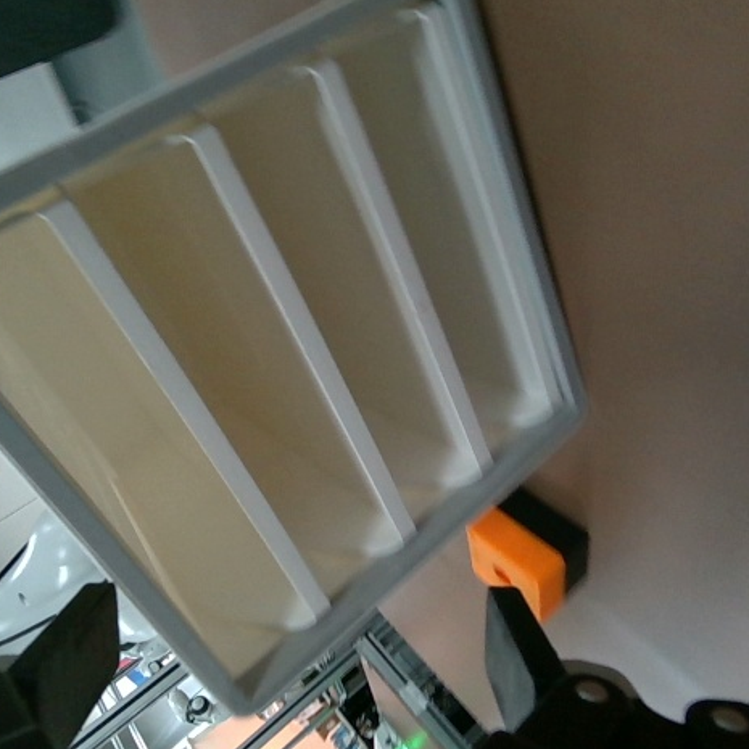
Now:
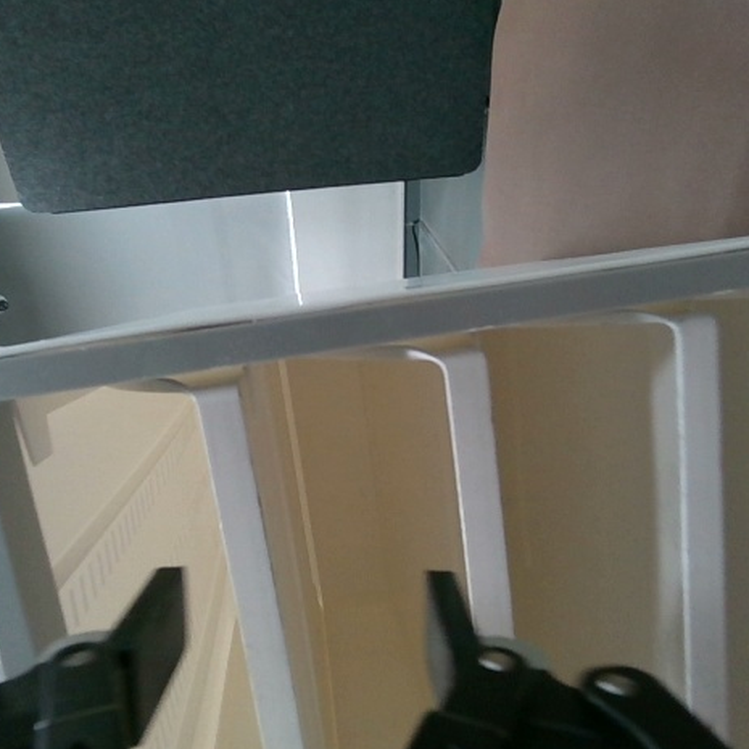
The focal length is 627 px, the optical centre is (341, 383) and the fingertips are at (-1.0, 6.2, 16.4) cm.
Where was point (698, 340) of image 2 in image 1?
[331, 78]
